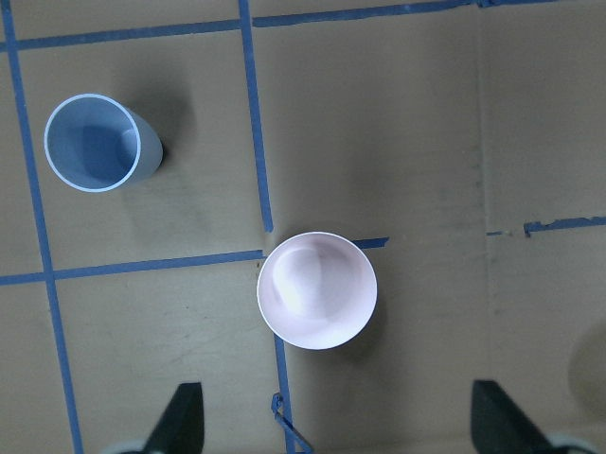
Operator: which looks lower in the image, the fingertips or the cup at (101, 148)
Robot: the fingertips
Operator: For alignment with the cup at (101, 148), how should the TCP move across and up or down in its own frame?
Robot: left 8 inches, up 4 inches
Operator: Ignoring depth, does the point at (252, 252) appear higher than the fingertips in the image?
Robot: yes
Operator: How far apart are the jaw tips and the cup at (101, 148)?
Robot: roughly 15 inches
